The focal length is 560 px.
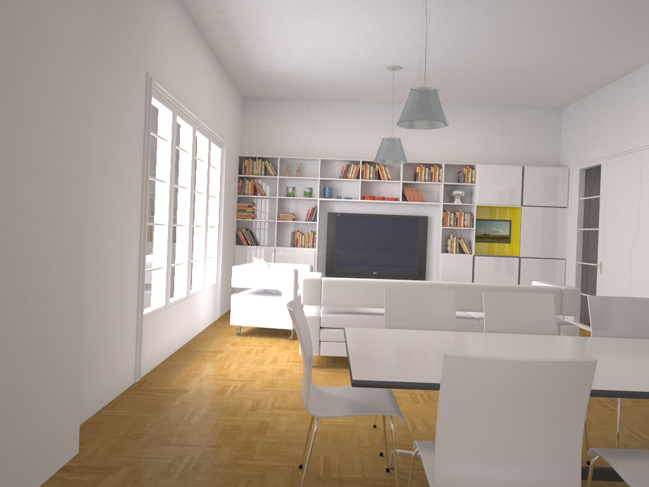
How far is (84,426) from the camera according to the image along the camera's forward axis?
355 centimetres

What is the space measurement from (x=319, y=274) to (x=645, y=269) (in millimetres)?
4050

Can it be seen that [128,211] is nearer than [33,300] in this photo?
No

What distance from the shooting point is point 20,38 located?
2.41 metres

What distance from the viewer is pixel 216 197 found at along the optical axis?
7762mm

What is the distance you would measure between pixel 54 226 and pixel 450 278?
7.18 metres

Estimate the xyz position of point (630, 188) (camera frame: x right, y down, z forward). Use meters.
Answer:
(3.91, -0.55, 7.18)

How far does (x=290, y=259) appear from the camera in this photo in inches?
358

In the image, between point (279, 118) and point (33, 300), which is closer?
point (33, 300)

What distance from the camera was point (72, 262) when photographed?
2.98 meters

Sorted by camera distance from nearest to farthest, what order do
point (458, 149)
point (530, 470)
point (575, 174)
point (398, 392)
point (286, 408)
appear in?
1. point (530, 470)
2. point (286, 408)
3. point (398, 392)
4. point (575, 174)
5. point (458, 149)

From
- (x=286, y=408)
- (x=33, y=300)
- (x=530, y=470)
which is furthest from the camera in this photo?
(x=286, y=408)

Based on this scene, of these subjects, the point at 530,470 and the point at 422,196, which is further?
the point at 422,196

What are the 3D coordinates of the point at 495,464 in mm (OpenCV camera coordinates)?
(546, 742, 1791)

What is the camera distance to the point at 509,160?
945 centimetres

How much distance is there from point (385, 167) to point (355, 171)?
0.49 metres

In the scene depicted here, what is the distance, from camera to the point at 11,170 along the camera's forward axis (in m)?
2.38

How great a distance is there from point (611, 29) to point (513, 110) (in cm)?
363

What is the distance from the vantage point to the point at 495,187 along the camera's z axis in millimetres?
9064

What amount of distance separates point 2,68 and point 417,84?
22.0 ft

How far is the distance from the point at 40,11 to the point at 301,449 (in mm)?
2675

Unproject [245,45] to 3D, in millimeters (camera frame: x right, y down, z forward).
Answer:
(-952, -2248, 6781)

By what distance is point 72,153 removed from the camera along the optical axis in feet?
9.63
